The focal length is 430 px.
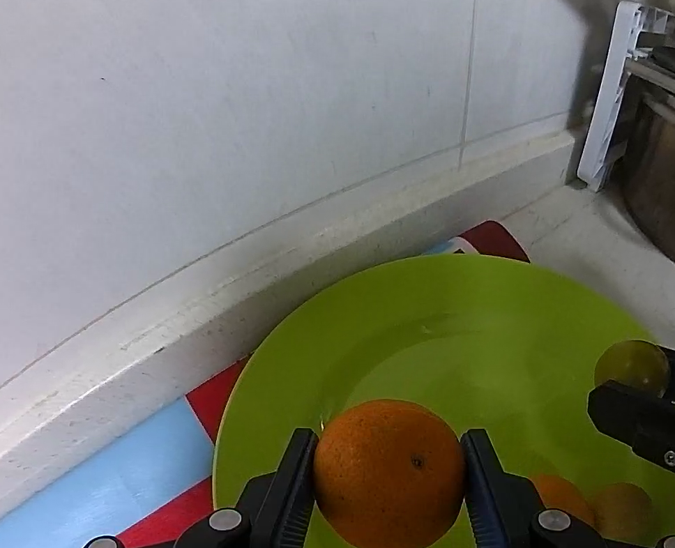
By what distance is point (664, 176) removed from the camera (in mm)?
231

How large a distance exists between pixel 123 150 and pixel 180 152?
0.023 m

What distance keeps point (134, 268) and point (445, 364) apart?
14.8cm

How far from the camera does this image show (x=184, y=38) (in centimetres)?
12.8

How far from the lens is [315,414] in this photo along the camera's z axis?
17.7cm

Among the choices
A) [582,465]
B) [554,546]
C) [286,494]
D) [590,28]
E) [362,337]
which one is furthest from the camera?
[590,28]

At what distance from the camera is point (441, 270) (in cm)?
22.3

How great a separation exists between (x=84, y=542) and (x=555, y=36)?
1.313ft

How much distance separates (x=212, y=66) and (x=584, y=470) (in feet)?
0.730

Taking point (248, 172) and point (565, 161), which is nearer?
point (248, 172)

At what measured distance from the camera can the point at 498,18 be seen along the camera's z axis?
0.201 m

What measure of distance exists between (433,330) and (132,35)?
184mm

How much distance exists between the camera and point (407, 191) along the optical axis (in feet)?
0.771

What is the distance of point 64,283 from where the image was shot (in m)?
0.147

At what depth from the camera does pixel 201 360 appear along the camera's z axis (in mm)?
191

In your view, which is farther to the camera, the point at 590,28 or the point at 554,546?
the point at 590,28

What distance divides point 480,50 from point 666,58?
0.160m

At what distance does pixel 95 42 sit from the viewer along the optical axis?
0.109 metres

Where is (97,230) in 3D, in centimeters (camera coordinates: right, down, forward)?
(-9.3, -1.9, 14.7)

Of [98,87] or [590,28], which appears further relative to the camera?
[590,28]

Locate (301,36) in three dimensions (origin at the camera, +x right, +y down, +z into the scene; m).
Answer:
(-0.017, -0.096, 0.153)

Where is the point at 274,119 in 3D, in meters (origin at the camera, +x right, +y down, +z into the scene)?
(-0.027, -0.065, 0.170)

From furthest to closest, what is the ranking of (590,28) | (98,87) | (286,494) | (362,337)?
(590,28)
(362,337)
(98,87)
(286,494)
